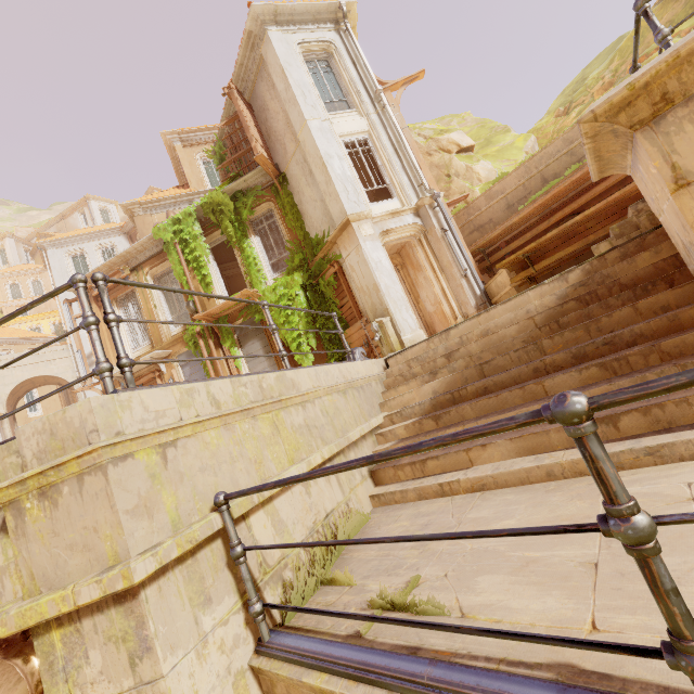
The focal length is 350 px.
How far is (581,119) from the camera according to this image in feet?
8.05

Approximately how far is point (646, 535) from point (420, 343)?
5.90 meters

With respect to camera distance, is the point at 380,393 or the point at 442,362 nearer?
the point at 442,362

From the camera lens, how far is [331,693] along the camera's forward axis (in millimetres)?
1755

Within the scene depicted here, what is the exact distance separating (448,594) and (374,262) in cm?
941

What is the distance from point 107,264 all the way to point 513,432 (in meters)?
17.6

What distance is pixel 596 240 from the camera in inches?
304

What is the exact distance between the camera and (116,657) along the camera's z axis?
185 centimetres

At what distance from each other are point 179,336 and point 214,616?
1399 cm

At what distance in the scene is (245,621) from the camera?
7.56 feet

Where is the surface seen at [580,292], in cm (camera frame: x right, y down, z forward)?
(313, -73, 464)

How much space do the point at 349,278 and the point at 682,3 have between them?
21.2 meters

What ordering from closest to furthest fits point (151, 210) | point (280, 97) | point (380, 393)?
point (380, 393), point (280, 97), point (151, 210)

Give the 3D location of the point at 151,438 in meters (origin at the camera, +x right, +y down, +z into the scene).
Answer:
(-1.27, 0.60, 2.25)

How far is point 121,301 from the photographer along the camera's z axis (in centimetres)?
1619

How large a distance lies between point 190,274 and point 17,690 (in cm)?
1415

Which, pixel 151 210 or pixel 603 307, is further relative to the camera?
pixel 151 210

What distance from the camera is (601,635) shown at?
1.43 metres

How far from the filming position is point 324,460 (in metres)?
3.67

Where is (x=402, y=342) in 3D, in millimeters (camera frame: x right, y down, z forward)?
(1624, -142, 10094)

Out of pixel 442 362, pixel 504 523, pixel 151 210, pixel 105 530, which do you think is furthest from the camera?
pixel 151 210

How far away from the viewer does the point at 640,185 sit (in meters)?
3.24

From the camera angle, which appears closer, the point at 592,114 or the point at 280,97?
the point at 592,114
